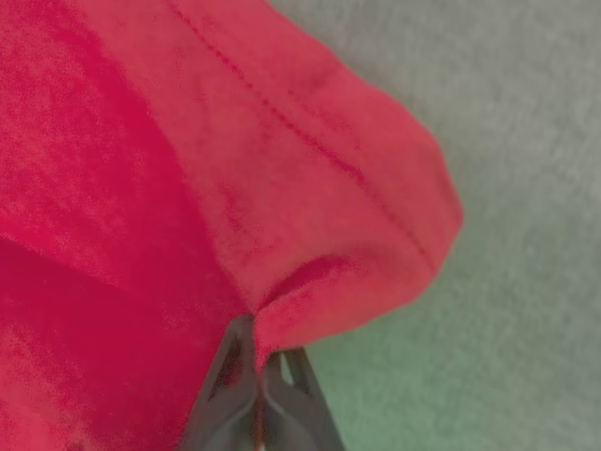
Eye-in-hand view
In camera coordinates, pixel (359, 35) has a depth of 12.5 cm.
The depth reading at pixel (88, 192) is 10.8 cm.
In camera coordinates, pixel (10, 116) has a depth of 10.7 cm.
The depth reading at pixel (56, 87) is 11.0 cm.
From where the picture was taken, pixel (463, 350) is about 12.6 cm away.
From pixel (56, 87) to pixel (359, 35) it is 7.9 cm.
